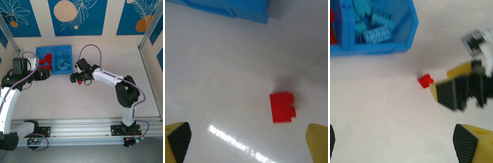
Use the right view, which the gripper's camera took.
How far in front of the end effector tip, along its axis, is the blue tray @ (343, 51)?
Approx. 24.0 cm.
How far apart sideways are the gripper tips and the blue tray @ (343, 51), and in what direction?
10.1 cm left.
